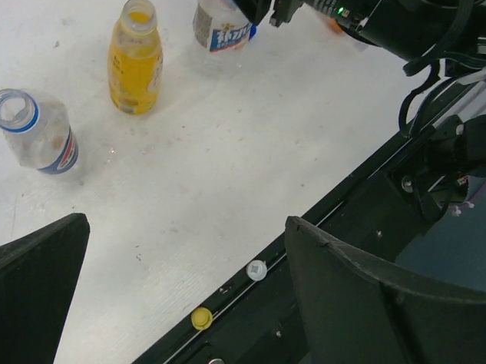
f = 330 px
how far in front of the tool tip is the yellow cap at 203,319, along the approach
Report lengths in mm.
around 71 millimeters
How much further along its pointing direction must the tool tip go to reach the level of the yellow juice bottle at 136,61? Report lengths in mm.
around 212 millimeters
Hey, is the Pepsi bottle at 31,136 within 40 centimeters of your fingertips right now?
yes
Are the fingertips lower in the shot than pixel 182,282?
no
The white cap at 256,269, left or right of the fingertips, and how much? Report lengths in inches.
3.7 inches to the right
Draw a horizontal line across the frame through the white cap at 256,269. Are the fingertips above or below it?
above
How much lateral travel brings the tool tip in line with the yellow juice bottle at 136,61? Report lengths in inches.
2.2 inches to the left
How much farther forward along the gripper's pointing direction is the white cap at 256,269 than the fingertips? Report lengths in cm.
around 13.9 centimeters
